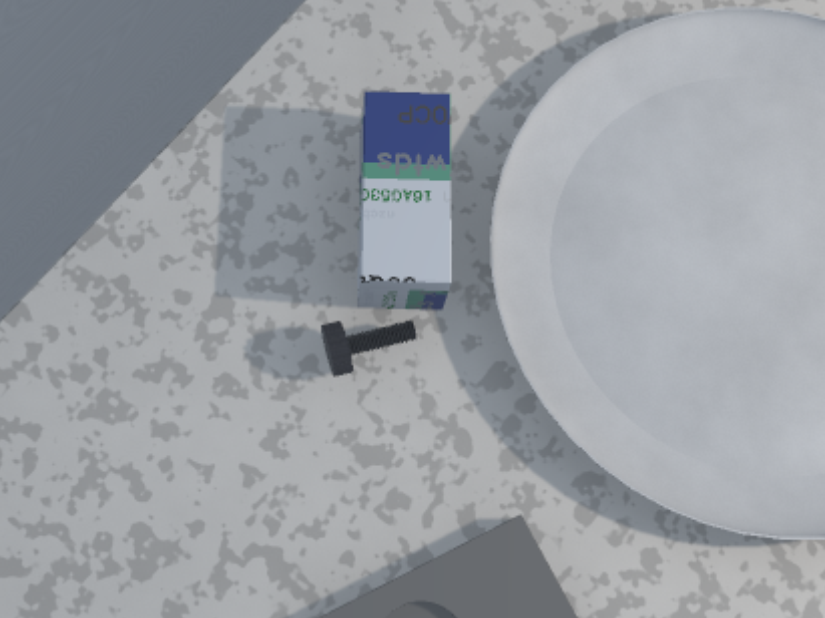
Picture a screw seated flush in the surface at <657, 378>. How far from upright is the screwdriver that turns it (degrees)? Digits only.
0
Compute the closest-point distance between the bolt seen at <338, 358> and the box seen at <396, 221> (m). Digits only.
0.009
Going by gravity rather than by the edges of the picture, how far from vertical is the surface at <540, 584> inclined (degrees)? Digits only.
90
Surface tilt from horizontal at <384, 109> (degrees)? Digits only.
0
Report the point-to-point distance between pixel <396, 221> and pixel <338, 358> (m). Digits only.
0.066
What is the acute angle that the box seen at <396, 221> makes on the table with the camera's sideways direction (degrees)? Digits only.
90
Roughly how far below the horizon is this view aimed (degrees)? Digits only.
72
